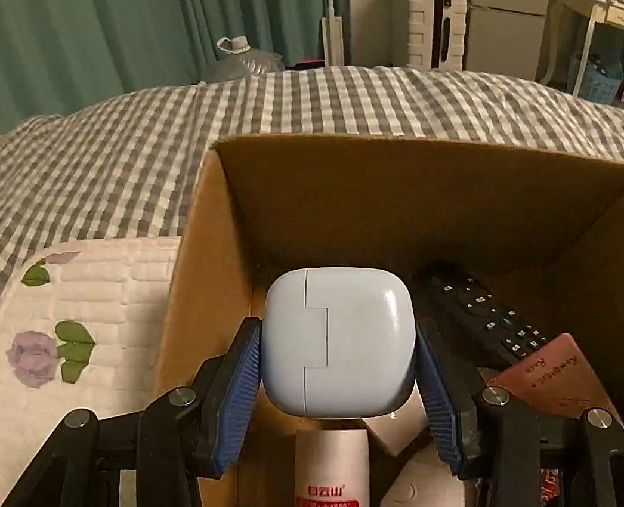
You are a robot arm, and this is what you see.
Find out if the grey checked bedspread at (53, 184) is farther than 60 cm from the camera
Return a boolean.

False

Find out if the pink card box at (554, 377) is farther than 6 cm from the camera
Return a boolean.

True

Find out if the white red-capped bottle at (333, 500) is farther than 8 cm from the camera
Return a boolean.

True

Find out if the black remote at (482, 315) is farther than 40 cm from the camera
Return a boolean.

False

